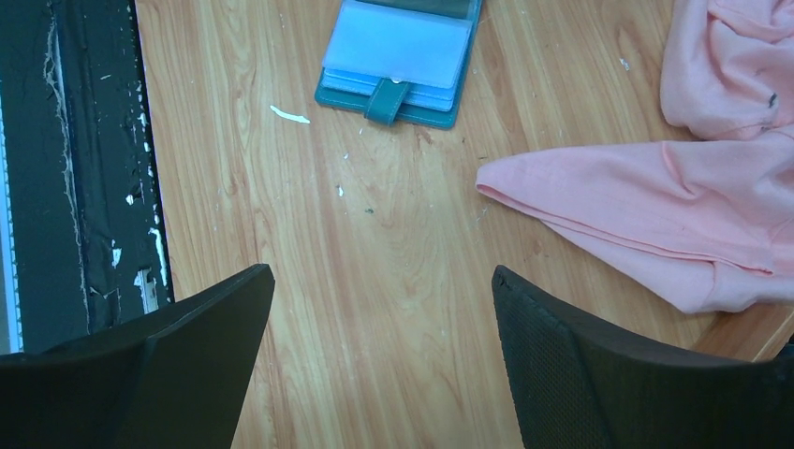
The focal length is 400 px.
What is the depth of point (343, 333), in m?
0.278
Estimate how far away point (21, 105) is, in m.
0.322
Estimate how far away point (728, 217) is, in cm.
24.7
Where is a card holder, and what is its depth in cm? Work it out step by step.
Location: (395, 61)
Endpoints: (331, 40), (466, 69)
Span in the image = √((466 − 331)² + (69 − 40)²) = 138 px
Physical span ≈ 9.9 cm
Depth = focal length × physical span / span in the image = 400 × 9.9 / 138 = 28.7 cm
